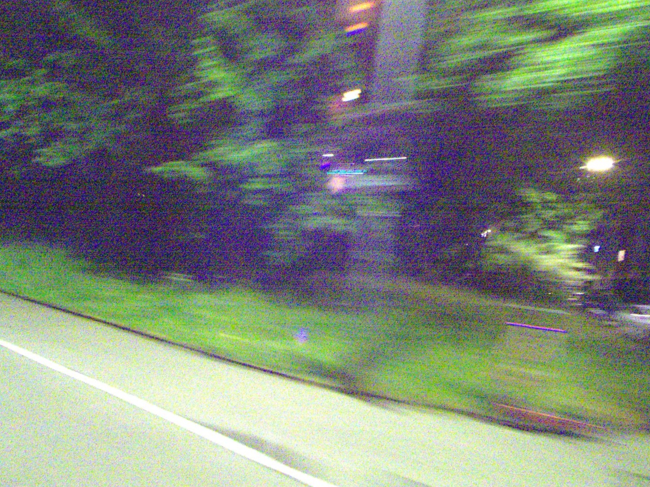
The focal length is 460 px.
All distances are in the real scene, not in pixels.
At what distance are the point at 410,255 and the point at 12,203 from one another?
914 inches

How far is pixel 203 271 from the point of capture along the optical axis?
42.7 feet

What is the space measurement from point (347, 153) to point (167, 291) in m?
5.81

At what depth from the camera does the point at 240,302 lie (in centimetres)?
853

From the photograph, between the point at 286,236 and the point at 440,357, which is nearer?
the point at 440,357

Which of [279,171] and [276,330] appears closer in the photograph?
[276,330]

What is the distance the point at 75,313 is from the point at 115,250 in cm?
679

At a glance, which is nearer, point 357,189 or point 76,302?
point 357,189

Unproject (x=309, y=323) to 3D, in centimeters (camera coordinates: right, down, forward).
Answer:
(-29, 137, 807)

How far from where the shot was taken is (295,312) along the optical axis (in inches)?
359

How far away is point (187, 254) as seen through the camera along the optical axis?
1852 centimetres

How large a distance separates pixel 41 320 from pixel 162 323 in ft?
5.85

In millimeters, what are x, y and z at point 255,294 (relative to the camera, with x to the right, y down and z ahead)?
(-1590, 1114, 10395)

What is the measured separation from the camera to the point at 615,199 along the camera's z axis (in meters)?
8.99

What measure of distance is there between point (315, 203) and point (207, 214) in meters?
2.85

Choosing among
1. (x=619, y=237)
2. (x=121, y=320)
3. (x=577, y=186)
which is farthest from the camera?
(x=619, y=237)

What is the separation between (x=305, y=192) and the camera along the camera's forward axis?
9.59 m

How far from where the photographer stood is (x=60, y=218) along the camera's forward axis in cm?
2413

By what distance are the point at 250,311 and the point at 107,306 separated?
2.58 m

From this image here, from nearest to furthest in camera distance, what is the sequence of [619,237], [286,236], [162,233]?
1. [286,236]
2. [162,233]
3. [619,237]

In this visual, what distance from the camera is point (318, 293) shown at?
1122cm

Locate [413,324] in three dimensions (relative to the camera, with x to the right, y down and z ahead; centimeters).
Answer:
(152, 135, 793)

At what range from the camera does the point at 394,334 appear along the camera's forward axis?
25.1ft
